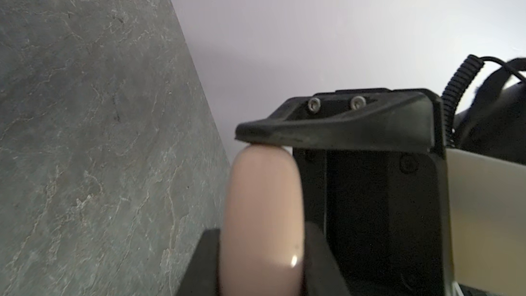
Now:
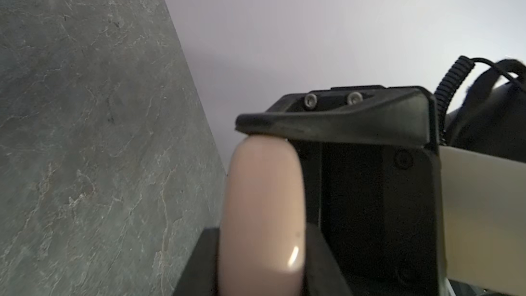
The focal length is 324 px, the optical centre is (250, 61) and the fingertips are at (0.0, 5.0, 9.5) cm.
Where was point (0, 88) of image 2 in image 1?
[5, 91]
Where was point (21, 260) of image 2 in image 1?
[30, 265]
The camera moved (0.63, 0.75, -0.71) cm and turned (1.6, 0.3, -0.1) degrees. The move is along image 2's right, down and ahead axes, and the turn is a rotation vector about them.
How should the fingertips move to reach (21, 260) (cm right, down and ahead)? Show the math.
Same point in image 1: (30, 265)
Lens distortion: small
Corrected for the turn = (30, 265) rotated by (-1.6, -0.3, 0.1) degrees = (23, 278)
Shift in y = 278 - 260 = 18 px
Pixels from centre = 278 - 61 = 217 px
Depth = (focal length * move down - pixels from centre * move ahead) / shift = (324 * 0.75 - 217 * (-0.71)) / 18 = (243 - (-154.07)) / 18 = 397.07 / 18 = 22.1 cm
Right of the camera ~ -15.6 cm
Down from the camera ~ 12.7 cm
Offset = (right, down, depth) - fingertips = (-15.6, 12.7, 22.1) - (0.0, 5.0, 9.5) = (-15.6, 7.7, 12.6) cm
Between the fingers? no
